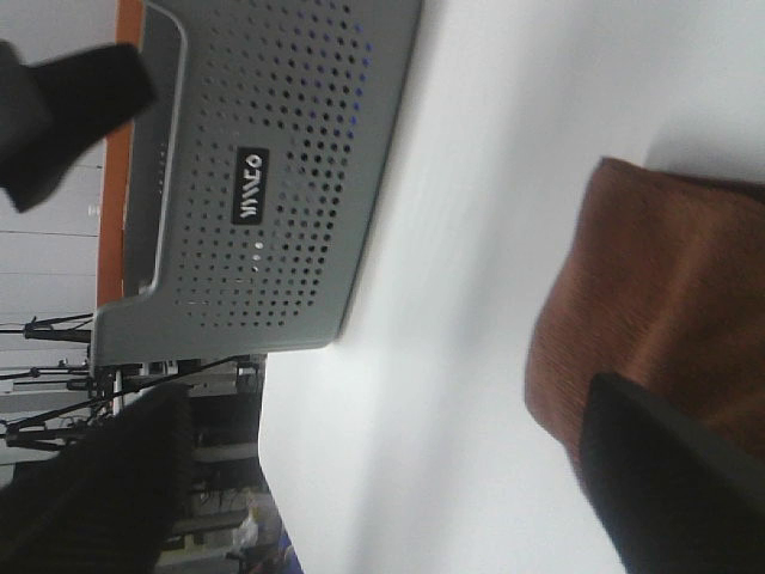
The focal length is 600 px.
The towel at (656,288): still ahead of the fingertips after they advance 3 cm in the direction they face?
Yes
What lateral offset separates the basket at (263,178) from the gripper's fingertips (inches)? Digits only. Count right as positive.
-2.8
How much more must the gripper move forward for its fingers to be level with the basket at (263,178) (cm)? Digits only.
27.5
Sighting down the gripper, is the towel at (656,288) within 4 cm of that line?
No
